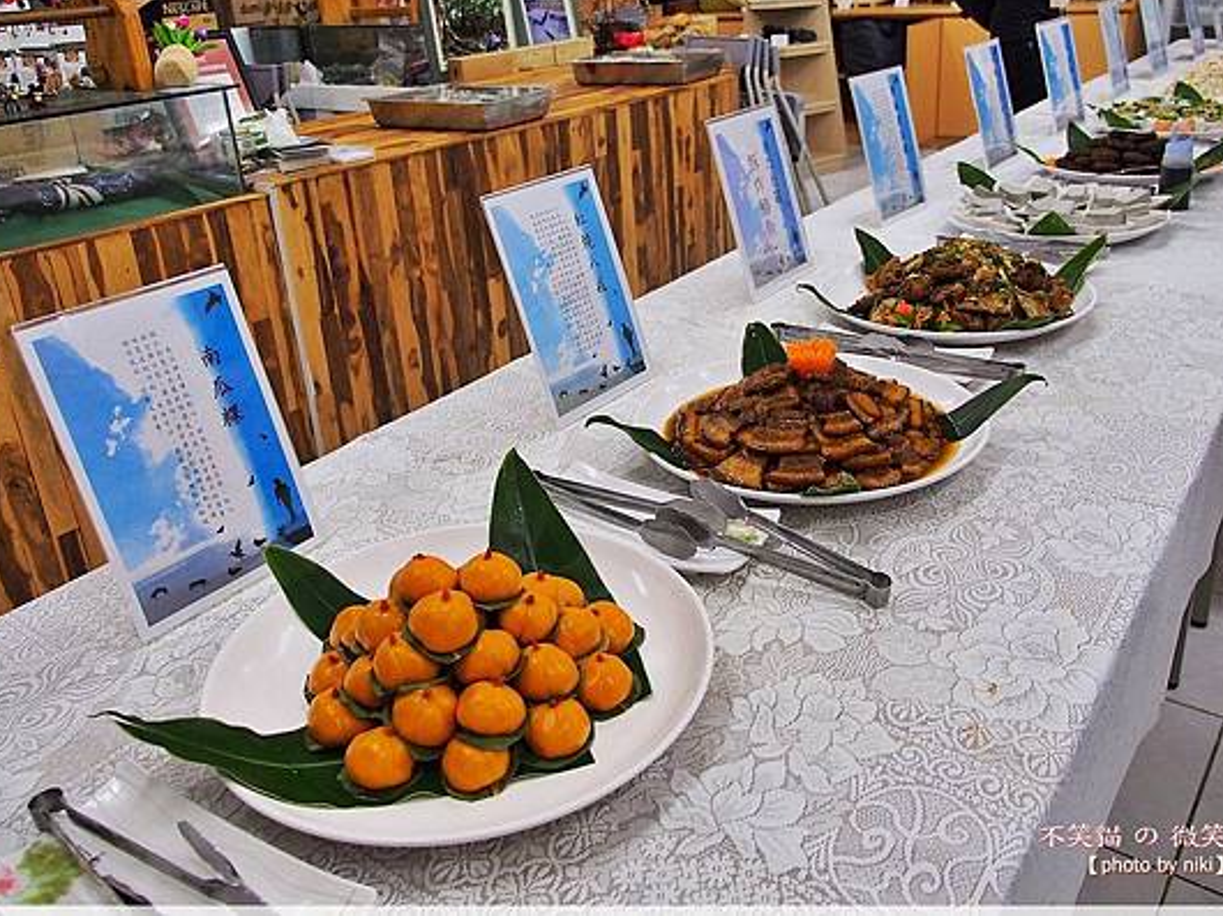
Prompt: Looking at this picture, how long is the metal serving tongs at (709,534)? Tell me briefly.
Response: 1 foot.

